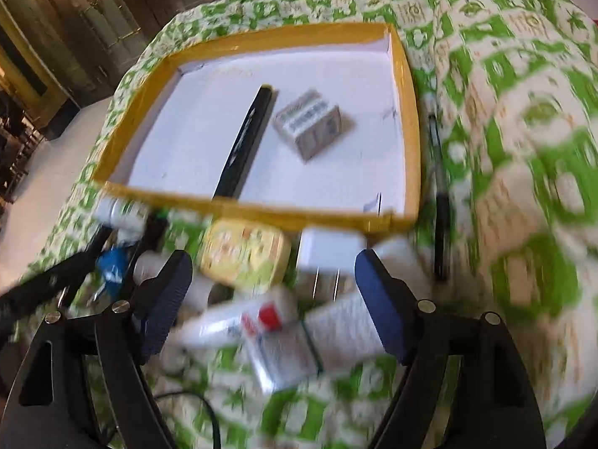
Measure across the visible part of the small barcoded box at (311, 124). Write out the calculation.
True size ~ 4.7 cm
Edge pixels: (294, 101), (328, 146)
Size in pixels = sqrt((328 - 294)**2 + (146 - 101)**2) = 56 px
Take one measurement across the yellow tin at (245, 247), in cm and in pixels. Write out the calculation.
True size ~ 5.0 cm
Edge pixels: (235, 288), (252, 221)
Size in pixels = sqrt((252 - 235)**2 + (288 - 221)**2) = 69 px
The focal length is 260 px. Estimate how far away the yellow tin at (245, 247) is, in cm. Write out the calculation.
Distance from the camera = focal length * true size / size in pixels = 260 * 5.0 / 69 = 18.8 cm
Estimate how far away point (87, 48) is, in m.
1.410
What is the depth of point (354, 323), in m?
0.112
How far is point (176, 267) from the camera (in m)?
0.096
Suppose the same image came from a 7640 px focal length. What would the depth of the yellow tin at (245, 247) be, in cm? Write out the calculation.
Distance from the camera = focal length * true size / size in pixels = 7640 * 5.0 / 69 = 553.6 cm
